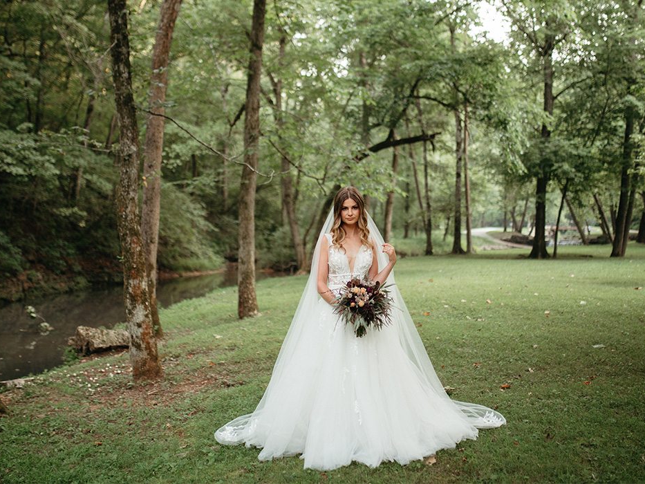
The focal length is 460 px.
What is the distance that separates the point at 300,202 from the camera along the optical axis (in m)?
39.4

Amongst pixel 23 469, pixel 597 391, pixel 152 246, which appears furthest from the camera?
pixel 152 246

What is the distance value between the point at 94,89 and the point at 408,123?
1926 cm

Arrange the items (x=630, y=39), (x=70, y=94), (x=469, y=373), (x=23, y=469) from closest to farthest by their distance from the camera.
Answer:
(x=23, y=469) < (x=469, y=373) < (x=630, y=39) < (x=70, y=94)

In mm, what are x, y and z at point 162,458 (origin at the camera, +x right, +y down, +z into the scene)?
(-1578, 2146, 4581)

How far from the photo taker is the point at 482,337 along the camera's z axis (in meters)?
8.42

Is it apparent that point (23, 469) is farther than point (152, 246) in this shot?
No

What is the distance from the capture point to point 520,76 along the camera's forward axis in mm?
22376

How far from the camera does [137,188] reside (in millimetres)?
6690

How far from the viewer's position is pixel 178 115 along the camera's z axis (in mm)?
25002

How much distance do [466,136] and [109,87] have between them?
66.8ft

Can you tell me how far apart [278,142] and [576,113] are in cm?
1745

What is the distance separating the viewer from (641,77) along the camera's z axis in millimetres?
19146

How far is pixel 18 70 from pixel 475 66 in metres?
17.3

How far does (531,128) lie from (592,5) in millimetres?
5850

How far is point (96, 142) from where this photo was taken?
22.9 ft

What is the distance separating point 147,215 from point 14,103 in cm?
1461

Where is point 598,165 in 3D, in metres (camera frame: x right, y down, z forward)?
(12.65, -3.50, 20.51)

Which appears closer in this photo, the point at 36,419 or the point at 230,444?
the point at 230,444

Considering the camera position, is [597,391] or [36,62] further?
[36,62]

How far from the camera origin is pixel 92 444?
5.01 m

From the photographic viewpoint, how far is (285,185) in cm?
2399

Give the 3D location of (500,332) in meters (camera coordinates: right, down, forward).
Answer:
(3.43, 1.74, 8.65)
